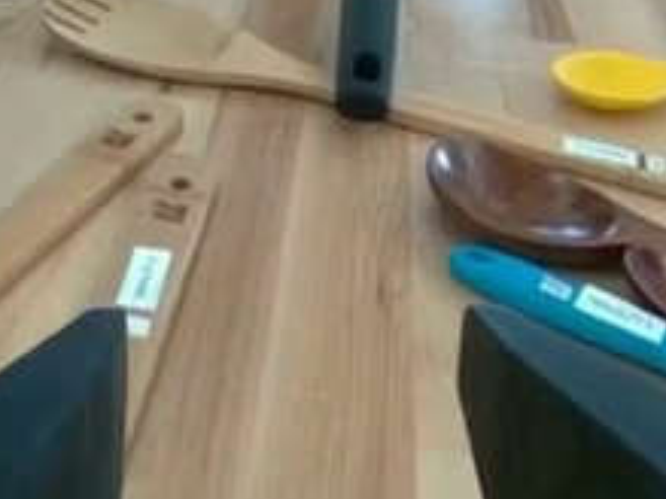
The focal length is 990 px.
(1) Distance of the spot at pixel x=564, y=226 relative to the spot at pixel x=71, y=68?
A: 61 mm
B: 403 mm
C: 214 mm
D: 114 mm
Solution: C
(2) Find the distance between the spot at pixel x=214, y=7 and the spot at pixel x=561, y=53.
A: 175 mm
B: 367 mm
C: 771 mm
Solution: A
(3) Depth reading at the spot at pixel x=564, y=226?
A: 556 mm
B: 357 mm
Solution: B
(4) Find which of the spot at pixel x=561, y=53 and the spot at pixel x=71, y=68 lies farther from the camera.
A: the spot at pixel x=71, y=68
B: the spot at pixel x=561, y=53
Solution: B
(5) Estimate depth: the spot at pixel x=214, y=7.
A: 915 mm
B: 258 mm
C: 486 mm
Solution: C
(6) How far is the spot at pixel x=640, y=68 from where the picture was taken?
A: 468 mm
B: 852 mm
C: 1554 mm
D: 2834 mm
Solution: A
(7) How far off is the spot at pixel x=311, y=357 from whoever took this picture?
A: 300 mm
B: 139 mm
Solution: A
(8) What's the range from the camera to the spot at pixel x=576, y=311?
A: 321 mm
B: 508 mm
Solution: A
